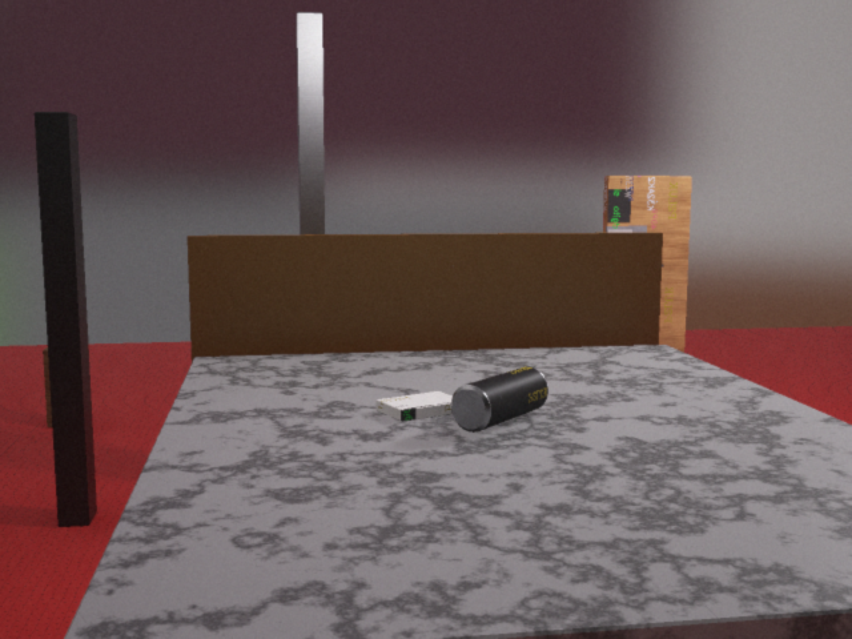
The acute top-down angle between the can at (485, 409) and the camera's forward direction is 37°.
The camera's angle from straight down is 82°.
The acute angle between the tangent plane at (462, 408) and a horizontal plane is 90°.
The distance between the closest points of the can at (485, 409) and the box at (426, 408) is 3.0 centimetres.
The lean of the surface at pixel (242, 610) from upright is 90°.
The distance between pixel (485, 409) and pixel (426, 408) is 10.1 centimetres.
